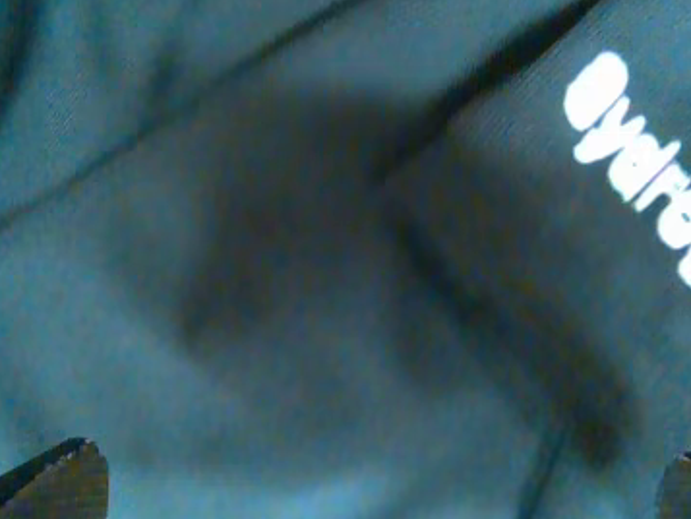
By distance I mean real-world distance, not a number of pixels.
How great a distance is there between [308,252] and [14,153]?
0.056m

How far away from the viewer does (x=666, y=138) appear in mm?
112

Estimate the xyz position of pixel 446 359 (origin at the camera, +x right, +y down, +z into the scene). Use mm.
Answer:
(20, 20, 123)

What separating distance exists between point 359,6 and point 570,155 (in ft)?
0.154

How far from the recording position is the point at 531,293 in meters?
0.120

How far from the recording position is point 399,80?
0.113 metres

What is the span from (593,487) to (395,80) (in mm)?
95

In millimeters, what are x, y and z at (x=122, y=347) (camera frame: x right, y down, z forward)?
(-43, 17, 126)

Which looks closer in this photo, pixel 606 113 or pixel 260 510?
pixel 606 113

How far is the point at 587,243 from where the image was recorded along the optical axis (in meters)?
0.117

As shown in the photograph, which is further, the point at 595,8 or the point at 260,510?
the point at 260,510

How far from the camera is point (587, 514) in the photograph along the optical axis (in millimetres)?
135

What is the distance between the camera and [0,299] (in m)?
0.125

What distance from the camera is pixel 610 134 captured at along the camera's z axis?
113 mm

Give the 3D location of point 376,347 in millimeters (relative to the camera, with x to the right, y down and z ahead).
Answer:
(6, 17, 124)

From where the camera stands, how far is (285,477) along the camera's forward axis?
0.435ft

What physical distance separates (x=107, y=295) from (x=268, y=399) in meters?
0.037

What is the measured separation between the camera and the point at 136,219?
0.120 meters

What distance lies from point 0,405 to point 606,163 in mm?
127

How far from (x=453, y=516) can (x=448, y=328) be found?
4.5 cm
